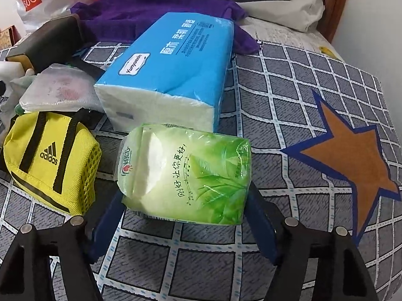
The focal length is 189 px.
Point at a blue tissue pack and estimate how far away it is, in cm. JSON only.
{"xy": [171, 69], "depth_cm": 12.2}
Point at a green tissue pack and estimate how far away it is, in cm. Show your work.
Position in the image: (186, 174)
Edges: (175, 221), (191, 129)
Size in pixels = sqrt((191 - 175)**2 + (221 - 129)**2) = 93 px
True size ~ 5.2 cm
Depth = focal length * true size / size in pixels = 189 * 5.2 / 93 = 10.6 cm
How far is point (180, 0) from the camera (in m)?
0.350
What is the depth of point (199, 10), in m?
0.333
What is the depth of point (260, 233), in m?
0.074
